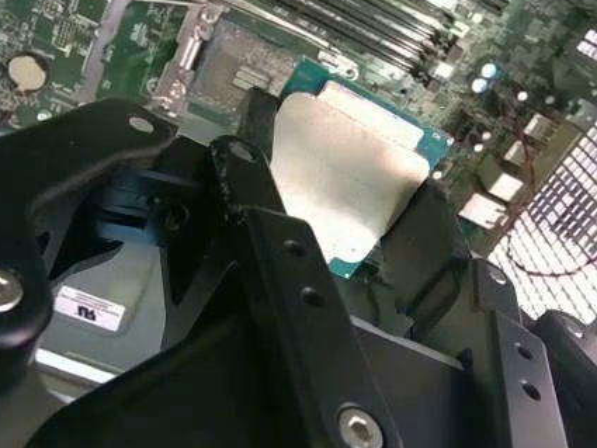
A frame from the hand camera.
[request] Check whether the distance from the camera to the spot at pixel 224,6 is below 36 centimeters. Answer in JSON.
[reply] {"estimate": true}
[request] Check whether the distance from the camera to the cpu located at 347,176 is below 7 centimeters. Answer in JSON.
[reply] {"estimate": false}
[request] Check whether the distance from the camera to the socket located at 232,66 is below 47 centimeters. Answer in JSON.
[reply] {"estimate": true}
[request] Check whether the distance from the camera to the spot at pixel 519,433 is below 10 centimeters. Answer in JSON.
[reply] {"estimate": true}
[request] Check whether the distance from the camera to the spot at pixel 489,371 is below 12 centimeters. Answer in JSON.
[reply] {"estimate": true}
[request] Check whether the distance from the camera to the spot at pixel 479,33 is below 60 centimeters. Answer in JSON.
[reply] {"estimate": true}
